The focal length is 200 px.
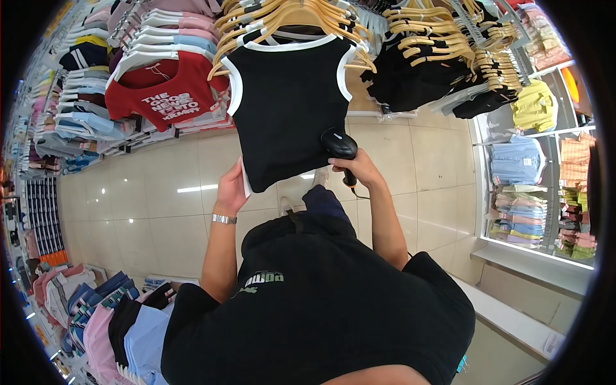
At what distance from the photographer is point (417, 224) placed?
141.6 cm

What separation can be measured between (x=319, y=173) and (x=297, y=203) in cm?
25.6

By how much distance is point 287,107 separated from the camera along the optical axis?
44.8 cm

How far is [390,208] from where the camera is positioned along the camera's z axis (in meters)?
0.441

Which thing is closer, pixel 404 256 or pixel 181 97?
pixel 404 256

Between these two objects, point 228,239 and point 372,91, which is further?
point 372,91

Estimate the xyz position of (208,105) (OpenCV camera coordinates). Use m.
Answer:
(-0.371, -0.342, 0.668)

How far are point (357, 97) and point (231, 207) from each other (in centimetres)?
127.1

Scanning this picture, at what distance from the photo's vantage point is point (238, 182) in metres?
0.435

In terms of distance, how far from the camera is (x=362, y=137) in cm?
140.1

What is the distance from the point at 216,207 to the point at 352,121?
48.79 inches

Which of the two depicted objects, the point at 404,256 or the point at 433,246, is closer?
the point at 404,256

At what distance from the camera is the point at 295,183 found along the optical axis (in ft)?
4.469

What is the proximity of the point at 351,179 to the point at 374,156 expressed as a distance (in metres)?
1.031

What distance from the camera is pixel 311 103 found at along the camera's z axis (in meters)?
0.458

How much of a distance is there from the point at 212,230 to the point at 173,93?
496 mm

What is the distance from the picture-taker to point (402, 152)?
1403mm

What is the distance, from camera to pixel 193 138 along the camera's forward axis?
129.1 cm

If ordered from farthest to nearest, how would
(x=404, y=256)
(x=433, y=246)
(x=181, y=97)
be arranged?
(x=433, y=246), (x=181, y=97), (x=404, y=256)

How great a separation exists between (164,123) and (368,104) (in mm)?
1306

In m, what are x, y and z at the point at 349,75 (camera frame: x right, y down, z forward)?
(0.350, -0.841, 1.220)

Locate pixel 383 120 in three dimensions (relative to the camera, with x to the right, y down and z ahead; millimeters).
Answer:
(624, -543, 1345)

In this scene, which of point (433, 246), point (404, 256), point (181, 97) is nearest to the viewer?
point (404, 256)
